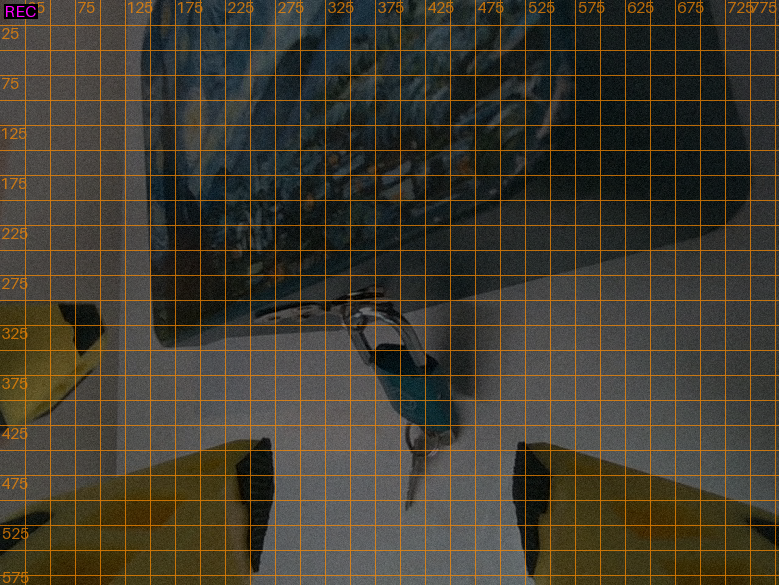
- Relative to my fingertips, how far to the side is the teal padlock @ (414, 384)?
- 0.6 cm right
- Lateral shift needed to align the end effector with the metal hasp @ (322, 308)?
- 1.8 cm left
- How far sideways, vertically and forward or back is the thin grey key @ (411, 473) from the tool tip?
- 0.7 cm right / 6.5 cm down / 5.7 cm forward
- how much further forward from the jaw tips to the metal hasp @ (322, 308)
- About 3.7 cm
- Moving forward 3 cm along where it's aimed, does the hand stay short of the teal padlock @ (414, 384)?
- Yes
